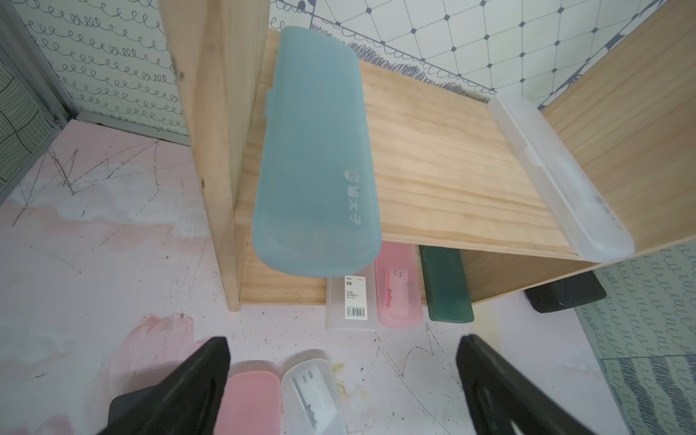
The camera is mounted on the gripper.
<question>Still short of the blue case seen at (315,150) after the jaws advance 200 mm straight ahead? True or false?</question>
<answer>False</answer>
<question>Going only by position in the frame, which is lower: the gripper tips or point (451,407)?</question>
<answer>Point (451,407)</answer>
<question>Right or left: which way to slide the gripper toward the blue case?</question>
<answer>Left</answer>
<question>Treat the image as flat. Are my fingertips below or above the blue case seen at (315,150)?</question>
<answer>Below</answer>
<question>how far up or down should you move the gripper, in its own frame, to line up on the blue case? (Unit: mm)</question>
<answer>Up by 50 mm</answer>
